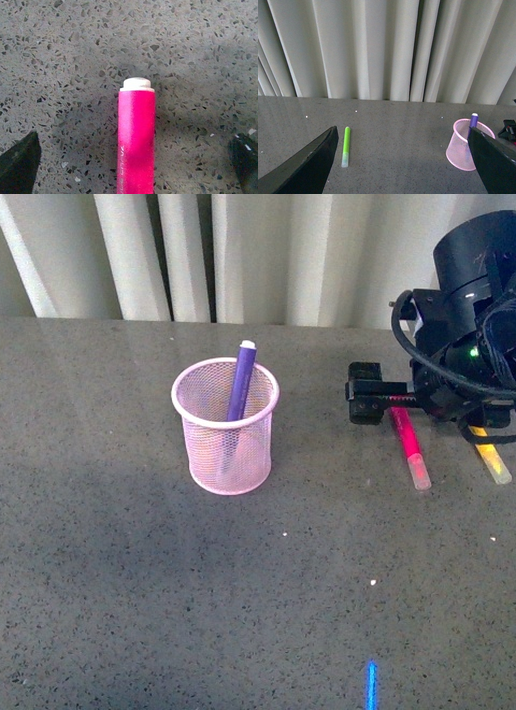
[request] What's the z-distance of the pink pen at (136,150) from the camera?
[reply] 9.5 cm.
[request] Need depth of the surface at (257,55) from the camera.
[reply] 10.9 cm.
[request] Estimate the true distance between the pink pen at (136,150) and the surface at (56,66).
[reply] 5.2 cm.
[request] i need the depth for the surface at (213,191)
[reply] 10.5 cm.
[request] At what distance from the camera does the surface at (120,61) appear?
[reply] 10.9 cm.
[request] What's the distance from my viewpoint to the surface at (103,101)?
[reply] 10.8 cm.
